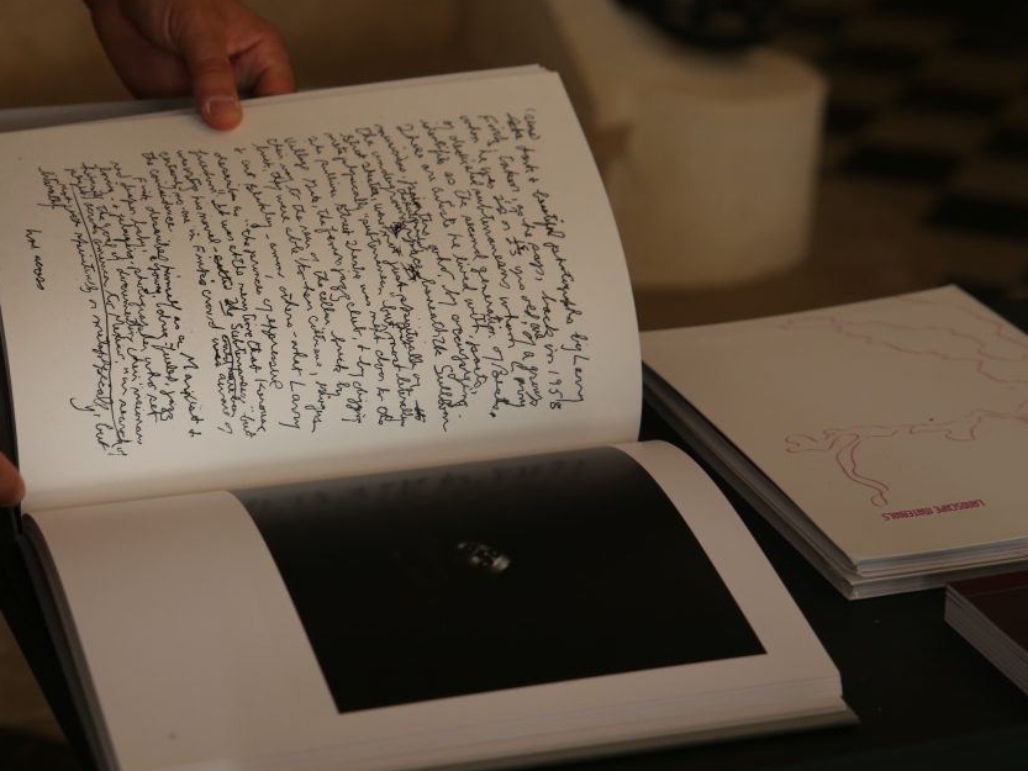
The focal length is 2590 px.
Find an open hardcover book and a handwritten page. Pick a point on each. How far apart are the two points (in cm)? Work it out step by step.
Open hardcover book: pixel (352, 445), depth: about 128.7 cm
Handwritten page: pixel (305, 289), depth: about 129.2 cm
Offset in the image plane: about 8.2 cm
Depth offset = 129.2 - 128.7 = 0.5 cm
Straight-line distance = sqrt(offset in the image plane^2 + depth offset^2) = sqrt(8.2^2 + 0.5^2) = 8.2 cm
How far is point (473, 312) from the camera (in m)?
1.302
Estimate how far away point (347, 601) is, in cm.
117.6
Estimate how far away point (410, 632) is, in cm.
116.6
